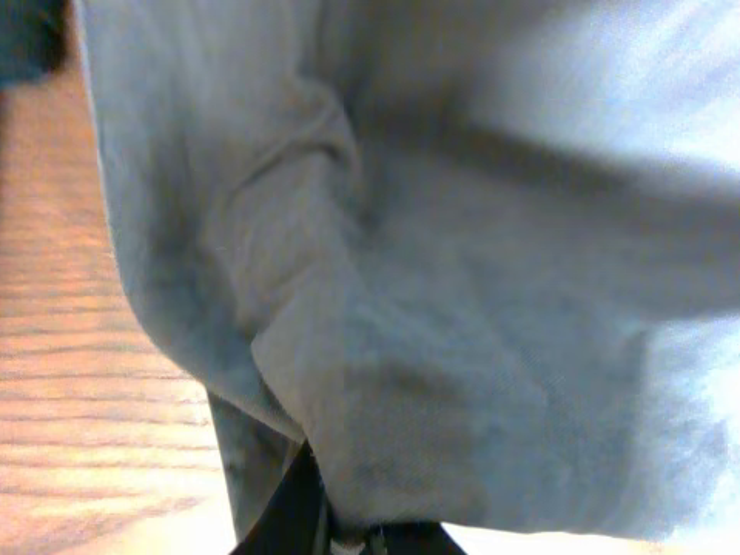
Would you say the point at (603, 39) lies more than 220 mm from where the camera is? no
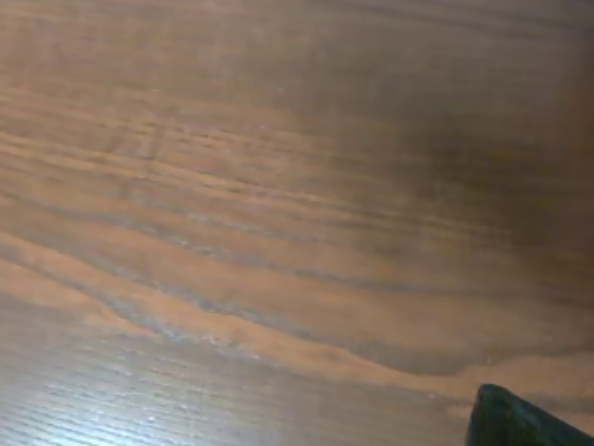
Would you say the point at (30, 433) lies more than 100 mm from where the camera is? yes
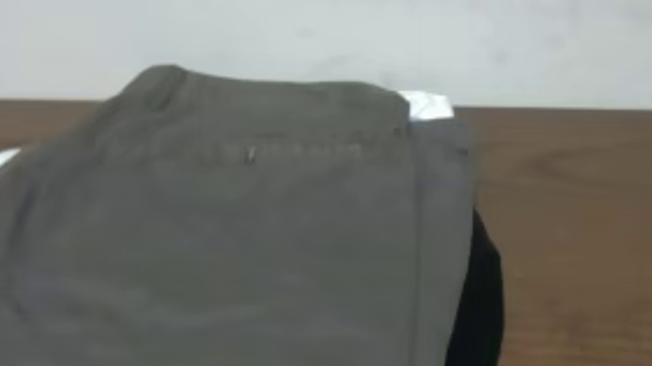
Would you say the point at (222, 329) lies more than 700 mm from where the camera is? no
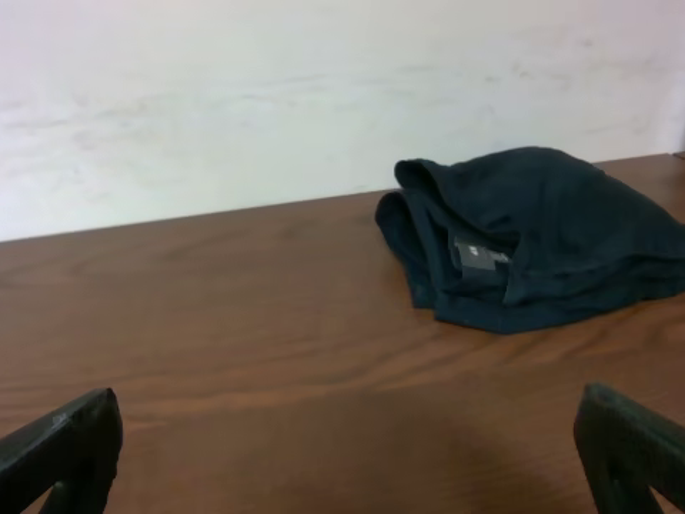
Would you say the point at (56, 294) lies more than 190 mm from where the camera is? yes
